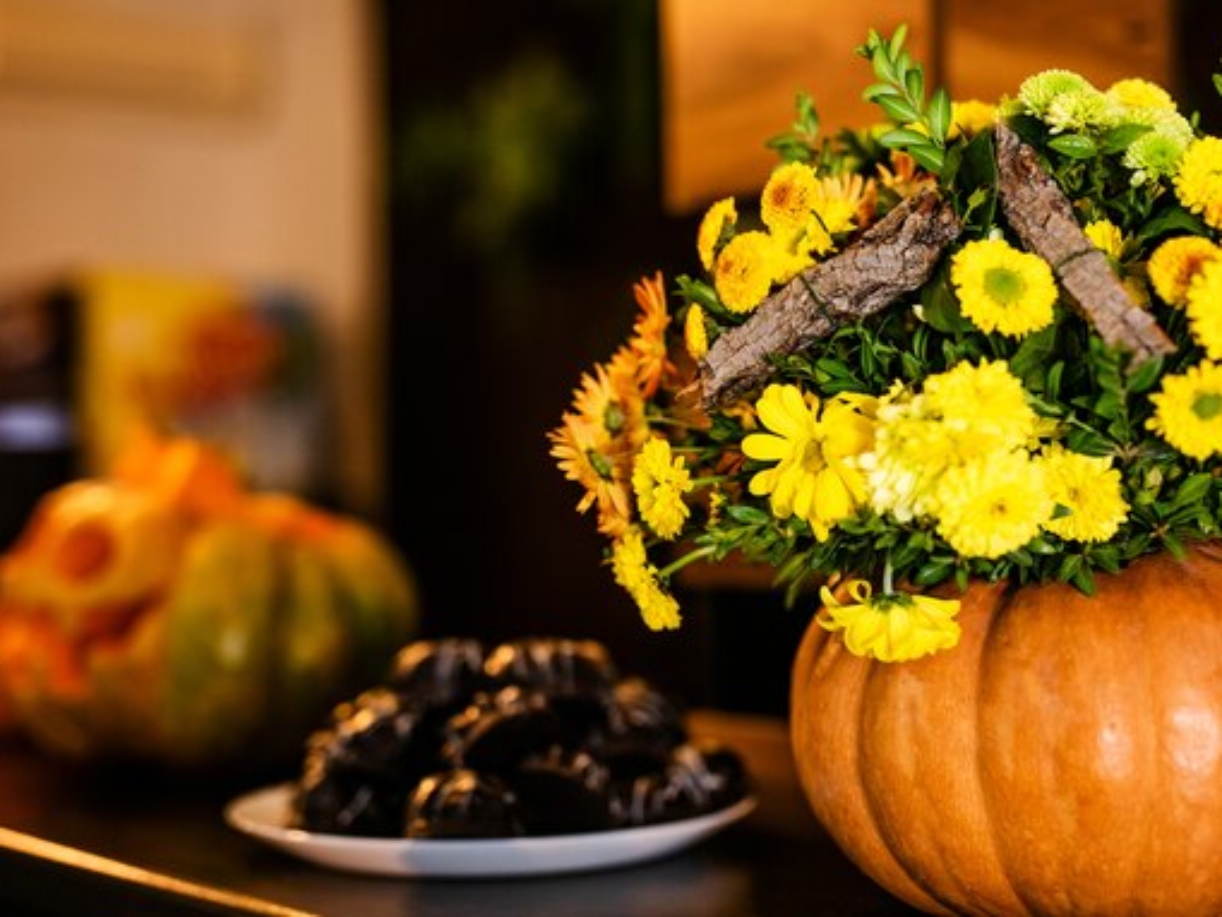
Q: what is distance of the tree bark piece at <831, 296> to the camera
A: 107.1cm
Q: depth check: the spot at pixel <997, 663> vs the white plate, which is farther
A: the white plate
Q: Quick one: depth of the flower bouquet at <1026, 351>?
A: 103.8cm
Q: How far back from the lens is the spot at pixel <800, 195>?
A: 110.8cm
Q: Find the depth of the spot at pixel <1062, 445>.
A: 104.6cm
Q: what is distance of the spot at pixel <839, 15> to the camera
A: 155.1cm
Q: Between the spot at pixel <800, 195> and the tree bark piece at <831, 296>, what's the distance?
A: 6.0cm
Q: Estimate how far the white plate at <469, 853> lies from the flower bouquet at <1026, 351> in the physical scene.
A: 39.3cm
